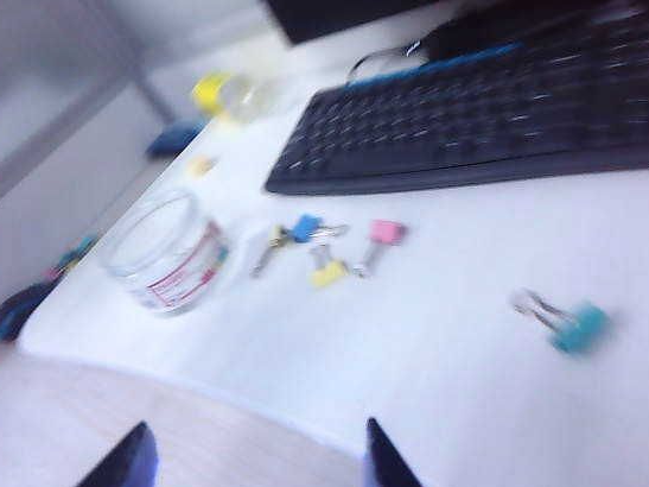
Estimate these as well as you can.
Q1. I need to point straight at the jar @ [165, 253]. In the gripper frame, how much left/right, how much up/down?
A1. left: 11.7 cm, down: 17.3 cm

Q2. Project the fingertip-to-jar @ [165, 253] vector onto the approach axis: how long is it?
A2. approx. 29.3 cm

